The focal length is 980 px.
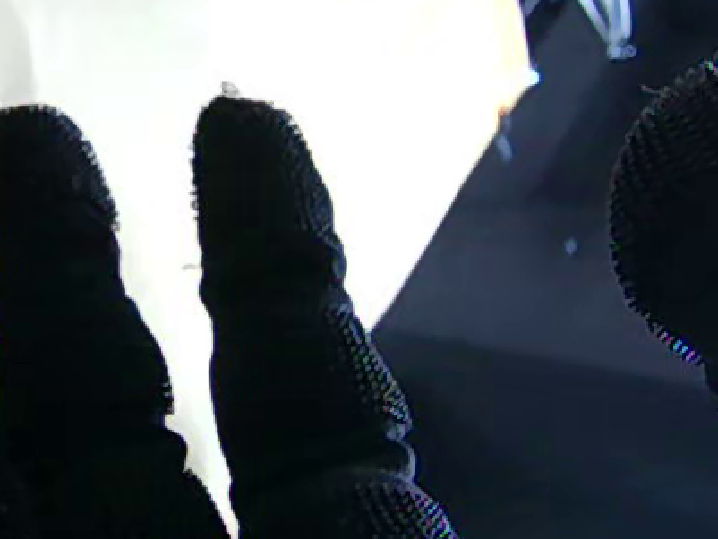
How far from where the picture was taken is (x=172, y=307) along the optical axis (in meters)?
1.023

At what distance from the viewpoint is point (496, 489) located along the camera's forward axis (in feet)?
9.358

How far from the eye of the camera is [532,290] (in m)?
3.029

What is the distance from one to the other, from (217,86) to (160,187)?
0.127 metres

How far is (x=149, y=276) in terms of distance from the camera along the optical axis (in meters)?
0.991

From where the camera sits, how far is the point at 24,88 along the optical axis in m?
0.850

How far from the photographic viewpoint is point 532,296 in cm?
302.4

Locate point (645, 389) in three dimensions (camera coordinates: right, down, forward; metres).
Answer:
(0.711, 0.292, 2.757)

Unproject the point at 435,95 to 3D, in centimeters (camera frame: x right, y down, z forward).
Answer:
(9.9, -23.5, 133.7)

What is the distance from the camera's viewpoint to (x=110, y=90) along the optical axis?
91.9 centimetres

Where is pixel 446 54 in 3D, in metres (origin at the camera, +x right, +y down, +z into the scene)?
(0.115, -0.291, 1.340)

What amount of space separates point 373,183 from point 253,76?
25.7 cm

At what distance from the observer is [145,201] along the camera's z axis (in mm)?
973

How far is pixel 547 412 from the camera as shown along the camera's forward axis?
286.6 cm
